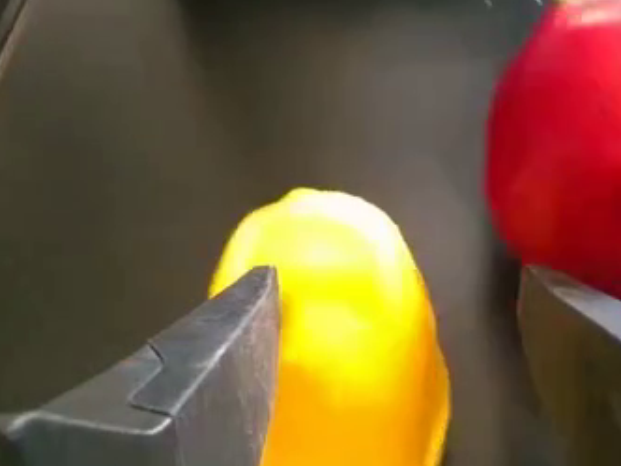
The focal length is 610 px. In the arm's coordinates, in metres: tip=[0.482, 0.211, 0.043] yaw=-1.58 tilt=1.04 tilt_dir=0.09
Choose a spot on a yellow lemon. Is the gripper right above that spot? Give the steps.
Yellow lemon: pixel (339, 352)
Spot straight below the gripper: (413, 303)
Error right in the image ≈ -0.013 m
Error up in the image ≈ -0.010 m
Image right, in the arm's axes = (cos(yaw), sin(yaw)) = (cos(-1.58), sin(-1.58)) = (-0.009, -1.000)
Image up, in the arm's axes = (-sin(yaw), cos(yaw)) = (1.000, -0.009)
Move = error right × image right + error up × image up = -0.013 × (-0.009, -1.000) + (-0.010) × (1.000, -0.009) = (-0.010, 0.013) m
Target = tip + move = (0.482, 0.211) + (-0.010, 0.013) = (0.472, 0.224) m
Distance to move = √((-0.010)² + 0.013²) = 0.016 m
Lined up (within 0.02 m)? 0.016 < 0.02, so yes
